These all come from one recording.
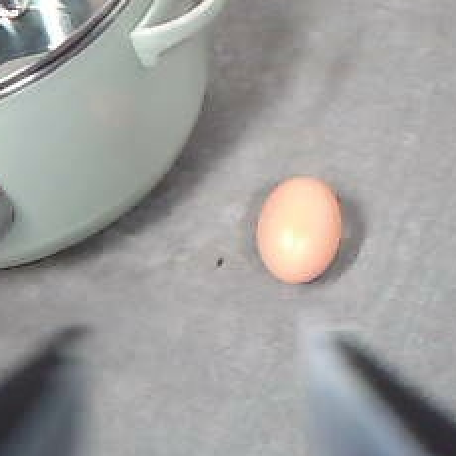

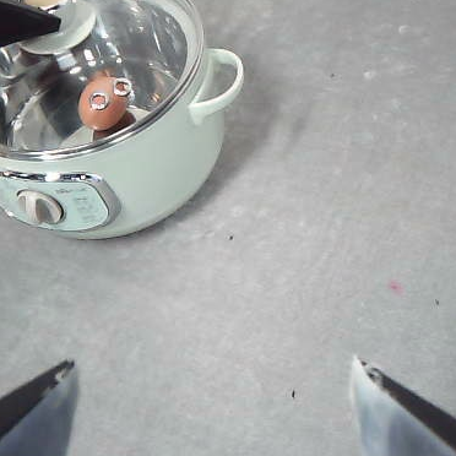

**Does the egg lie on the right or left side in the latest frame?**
Left.

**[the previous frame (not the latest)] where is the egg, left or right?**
Right.

